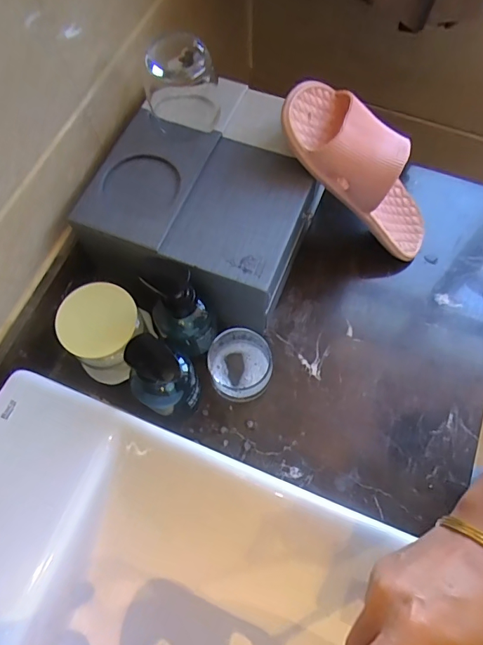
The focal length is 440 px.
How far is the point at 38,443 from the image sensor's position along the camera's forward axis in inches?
15.70

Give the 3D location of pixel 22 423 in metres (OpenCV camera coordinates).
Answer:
(-0.197, 0.090, 0.398)

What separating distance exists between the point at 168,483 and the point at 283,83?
2.681 ft

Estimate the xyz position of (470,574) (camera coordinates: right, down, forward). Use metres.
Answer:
(0.126, 0.138, 0.241)

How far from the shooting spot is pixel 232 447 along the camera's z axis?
50.6 centimetres

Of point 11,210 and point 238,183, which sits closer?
point 11,210

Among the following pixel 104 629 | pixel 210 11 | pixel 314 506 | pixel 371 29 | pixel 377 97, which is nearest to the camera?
pixel 314 506

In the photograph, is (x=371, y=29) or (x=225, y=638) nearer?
(x=225, y=638)

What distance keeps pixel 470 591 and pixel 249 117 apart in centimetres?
49.2

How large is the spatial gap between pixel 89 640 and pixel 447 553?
33.9 centimetres

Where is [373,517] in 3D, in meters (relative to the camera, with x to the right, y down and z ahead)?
(0.140, 0.207, 0.465)

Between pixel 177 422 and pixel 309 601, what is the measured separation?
231mm

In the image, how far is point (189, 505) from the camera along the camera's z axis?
1.274 ft

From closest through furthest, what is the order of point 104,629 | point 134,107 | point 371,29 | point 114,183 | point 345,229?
1. point 104,629
2. point 114,183
3. point 134,107
4. point 345,229
5. point 371,29

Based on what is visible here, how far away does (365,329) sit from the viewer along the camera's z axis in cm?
55.8

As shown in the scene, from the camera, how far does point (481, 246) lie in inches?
23.64

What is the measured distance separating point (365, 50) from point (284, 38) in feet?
0.485

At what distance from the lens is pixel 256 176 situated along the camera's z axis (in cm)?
49.9

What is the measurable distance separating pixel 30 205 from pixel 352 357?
0.395m

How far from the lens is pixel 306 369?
1.773ft

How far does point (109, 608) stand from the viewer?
1.344 ft

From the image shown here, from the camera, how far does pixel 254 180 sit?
0.497 metres

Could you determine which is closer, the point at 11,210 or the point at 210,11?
the point at 11,210
